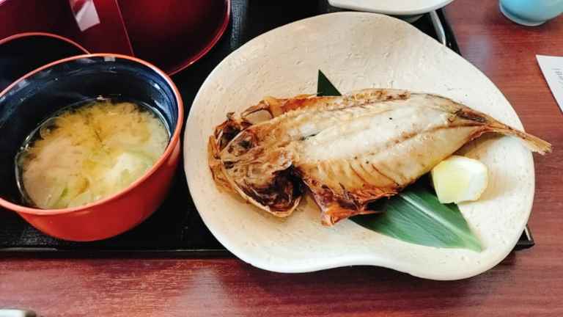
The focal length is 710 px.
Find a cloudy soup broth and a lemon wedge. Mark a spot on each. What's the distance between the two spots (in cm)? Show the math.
Cloudy soup broth: at (89, 152), depth ~ 46.1 cm
Lemon wedge: at (460, 179), depth ~ 45.3 cm
Offset in the image plane ~ 23.9 cm
Depth offset = 46.1 - 45.3 = 0.8 cm
Straight-line distance = sqrt(offset in the image plane**2 + depth offset**2) = sqrt(23.9**2 + 0.8**2) = 23.9 cm
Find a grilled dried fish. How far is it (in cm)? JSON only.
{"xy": [343, 147], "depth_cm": 46.4}
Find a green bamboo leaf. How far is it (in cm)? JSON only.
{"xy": [413, 210], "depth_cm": 45.9}
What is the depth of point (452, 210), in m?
0.454
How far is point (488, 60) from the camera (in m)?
0.590
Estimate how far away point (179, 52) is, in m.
0.547
